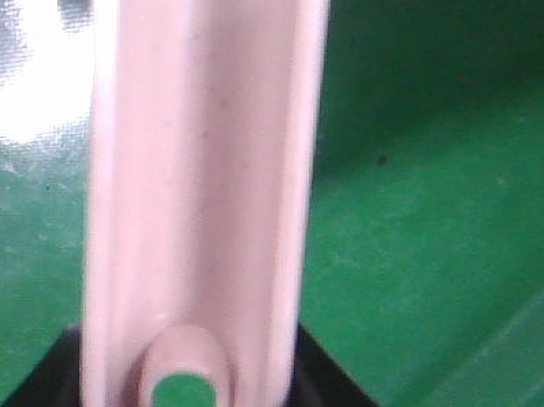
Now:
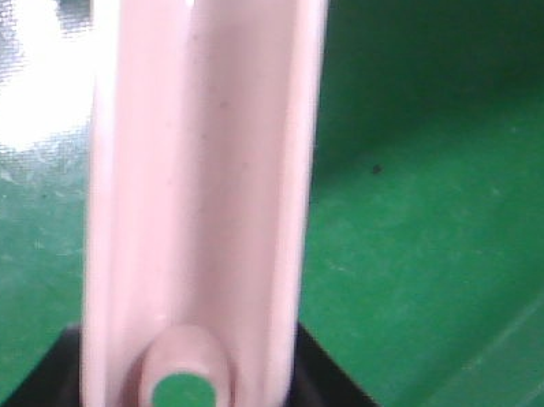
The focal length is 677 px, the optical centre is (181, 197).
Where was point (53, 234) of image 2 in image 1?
[57, 226]
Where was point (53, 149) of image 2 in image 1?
[57, 140]
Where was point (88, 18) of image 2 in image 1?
[89, 10]
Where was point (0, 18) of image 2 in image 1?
[3, 8]
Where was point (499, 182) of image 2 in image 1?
[505, 173]
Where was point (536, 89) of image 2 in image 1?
[543, 79]
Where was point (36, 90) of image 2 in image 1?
[39, 81]
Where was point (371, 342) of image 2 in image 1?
[375, 334]
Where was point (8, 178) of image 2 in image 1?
[12, 169]
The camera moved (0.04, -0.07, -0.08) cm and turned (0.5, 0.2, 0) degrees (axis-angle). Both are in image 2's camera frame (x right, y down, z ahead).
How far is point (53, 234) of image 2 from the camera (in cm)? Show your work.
Match in image 1: (57, 226)
Lens distortion: small
Without the rotation = (57, 226) rotated by (-0.5, -0.2, 0) degrees = (55, 232)
Shift in x = 55 - 53 = 2 px, too small to triangulate
Estimated depth ≈ 19.1 cm
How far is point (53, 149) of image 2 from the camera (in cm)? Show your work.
Match in image 1: (57, 140)
Lens distortion: small
Without the rotation = (57, 140) rotated by (-0.5, -0.2, 0) degrees = (55, 146)
Shift in y = 146 - 149 = -3 px, too small to triangulate
Estimated depth ≈ 17.8 cm
